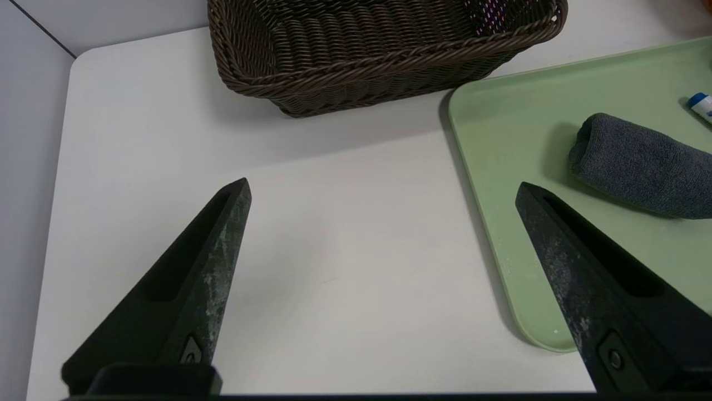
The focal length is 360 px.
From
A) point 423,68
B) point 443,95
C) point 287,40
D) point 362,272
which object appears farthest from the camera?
point 287,40

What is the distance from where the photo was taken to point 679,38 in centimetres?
39.5

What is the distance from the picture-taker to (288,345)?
1.014ft

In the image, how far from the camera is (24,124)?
1.214 ft

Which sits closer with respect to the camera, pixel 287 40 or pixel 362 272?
pixel 362 272

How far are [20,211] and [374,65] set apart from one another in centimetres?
37.1

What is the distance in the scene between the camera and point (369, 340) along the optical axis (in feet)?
1.005

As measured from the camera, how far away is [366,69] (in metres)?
0.286

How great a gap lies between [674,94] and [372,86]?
0.315 meters

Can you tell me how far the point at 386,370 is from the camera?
11.69 inches

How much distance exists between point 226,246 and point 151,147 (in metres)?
0.357

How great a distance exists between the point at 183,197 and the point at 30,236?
0.509 feet

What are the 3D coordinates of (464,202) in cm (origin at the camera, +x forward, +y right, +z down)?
(34.5, 10.5, 0.0)

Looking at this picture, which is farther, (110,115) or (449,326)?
(110,115)

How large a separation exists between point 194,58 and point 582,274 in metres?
0.469

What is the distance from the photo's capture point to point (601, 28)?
411 millimetres

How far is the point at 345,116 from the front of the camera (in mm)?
389

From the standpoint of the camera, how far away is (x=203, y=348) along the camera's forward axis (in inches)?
3.26

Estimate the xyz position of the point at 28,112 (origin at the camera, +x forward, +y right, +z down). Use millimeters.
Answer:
(377, -347, -96)

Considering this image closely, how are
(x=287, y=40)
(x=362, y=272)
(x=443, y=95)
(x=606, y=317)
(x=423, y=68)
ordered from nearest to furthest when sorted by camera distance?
(x=606, y=317)
(x=423, y=68)
(x=362, y=272)
(x=443, y=95)
(x=287, y=40)

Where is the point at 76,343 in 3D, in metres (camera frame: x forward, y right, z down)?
(0.323, -0.254, 0.128)

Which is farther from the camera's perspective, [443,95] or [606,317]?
[443,95]

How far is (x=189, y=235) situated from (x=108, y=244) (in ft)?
1.097
